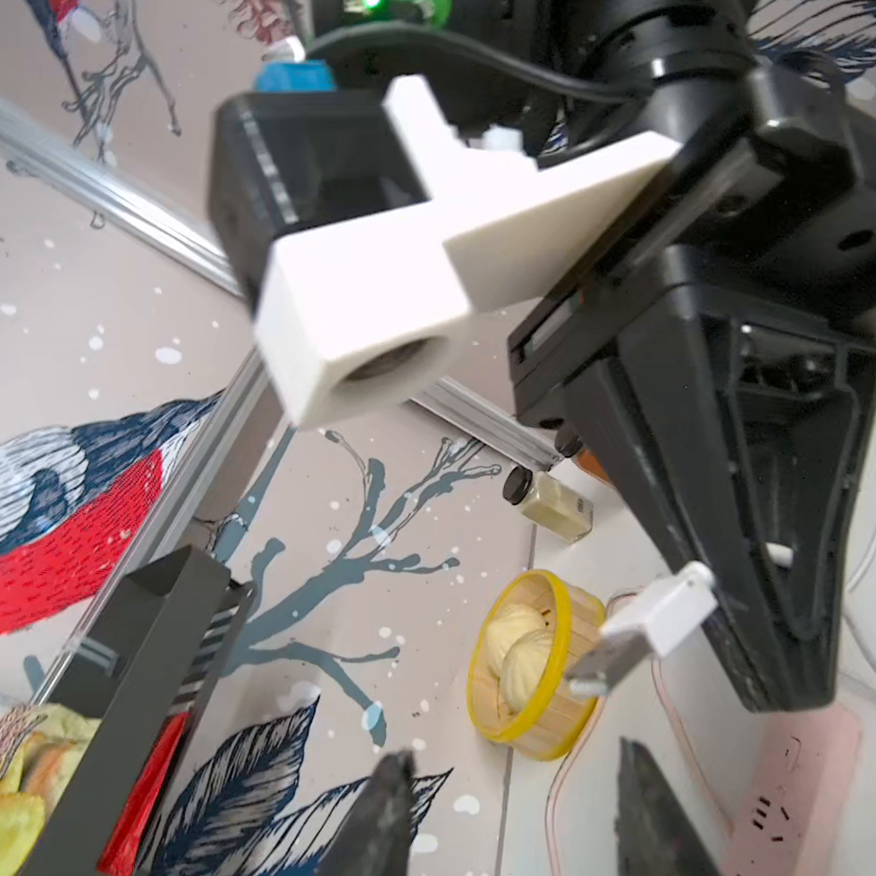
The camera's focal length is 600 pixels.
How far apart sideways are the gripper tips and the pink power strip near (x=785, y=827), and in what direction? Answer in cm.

Something like 16.1 cm right.

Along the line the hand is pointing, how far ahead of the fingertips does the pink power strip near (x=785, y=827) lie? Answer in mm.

149 mm ahead.

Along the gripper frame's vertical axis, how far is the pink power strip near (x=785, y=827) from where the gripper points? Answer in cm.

You'd move 25.8 cm down.

